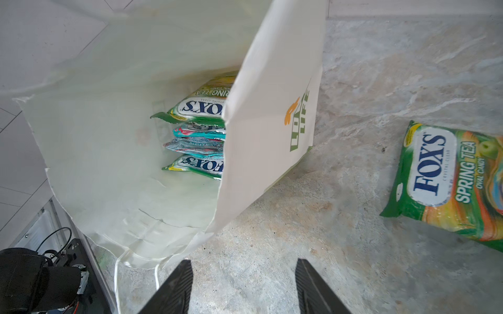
Q1. How far is the Spring Tea packet at (448, 185) from where the fingertips are (m)? Roughly is fine. Answer in a sentence.
A1. The separation between the fingertips and the Spring Tea packet at (448, 185) measures 0.25 metres.

